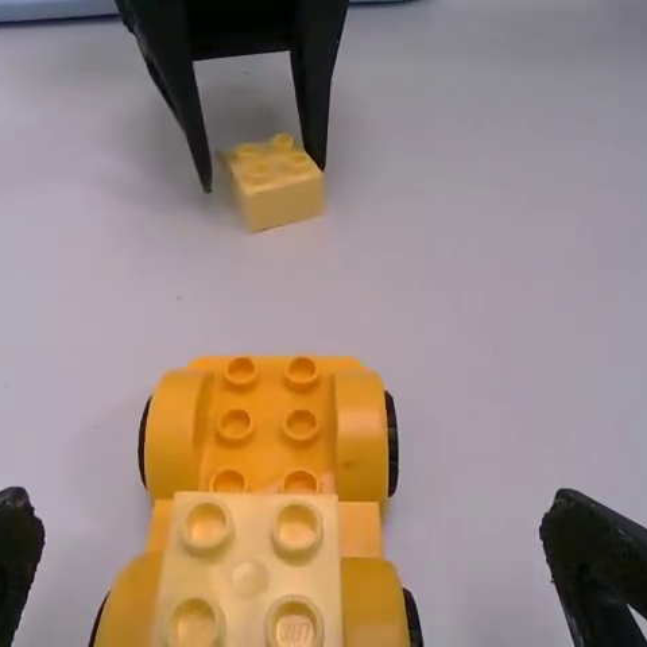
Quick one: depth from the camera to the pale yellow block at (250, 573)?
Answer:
9cm
